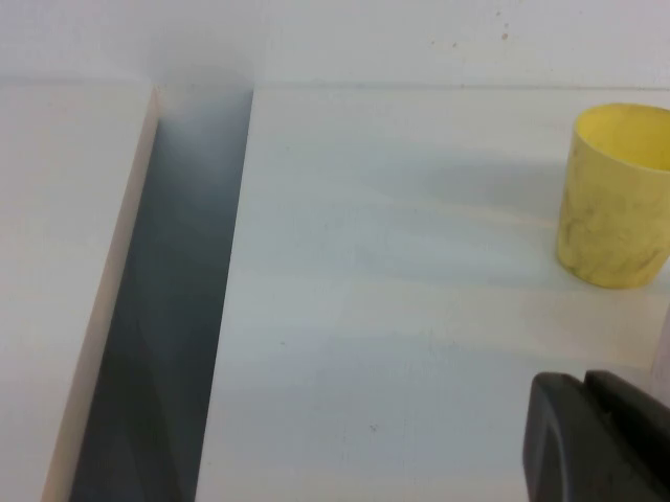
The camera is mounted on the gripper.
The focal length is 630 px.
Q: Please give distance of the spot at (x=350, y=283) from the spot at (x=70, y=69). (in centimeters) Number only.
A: 35.8
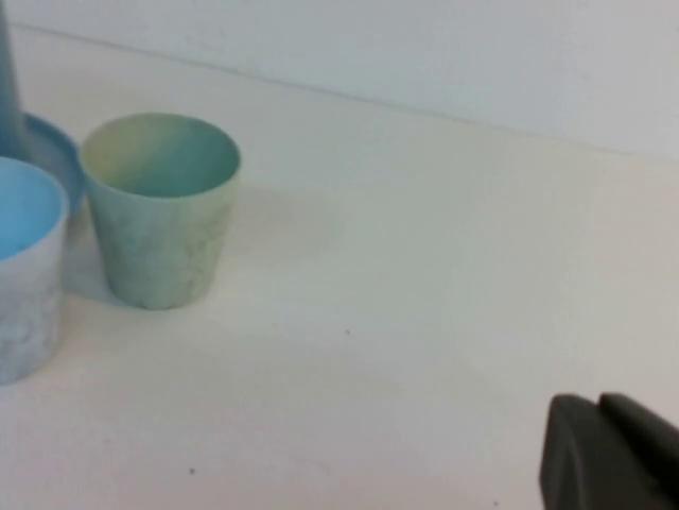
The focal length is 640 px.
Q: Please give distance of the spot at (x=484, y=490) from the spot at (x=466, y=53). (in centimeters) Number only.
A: 40.4
